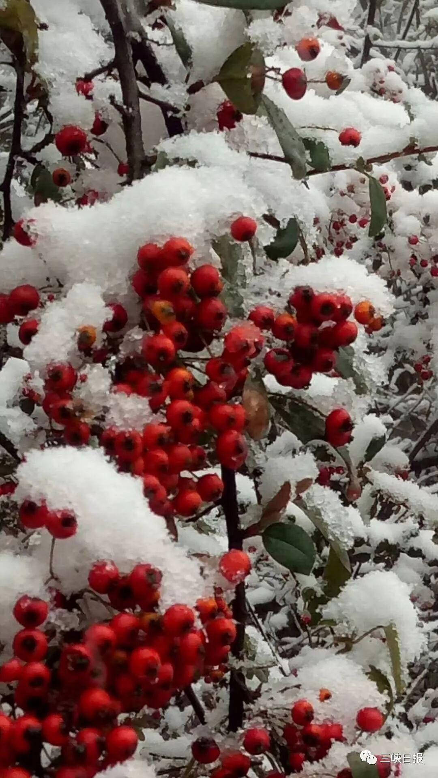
**Question:** Does the cluster of red berries @ (x=306, y=334) have a width larger than 2 inches?
**Answer:** No

**Question:** I'd like to know the distance between the cluster of red berries @ (x=306, y=334) and the dark brown branch @ (x=238, y=601). Roughly is fine. Answer in a sentence.
**Answer:** The real-world distance between the cluster of red berries @ (x=306, y=334) and the dark brown branch @ (x=238, y=601) is approximately 3 inches.

**Question:** how far away is the brown dried leaf @ (x=256, y=411) from the green leaf @ (x=286, y=137)
Roughly is fine. Answer in a sentence.
**Answer:** The brown dried leaf @ (x=256, y=411) lies at a distance from the green leaf @ (x=286, y=137) of about 3 inches.

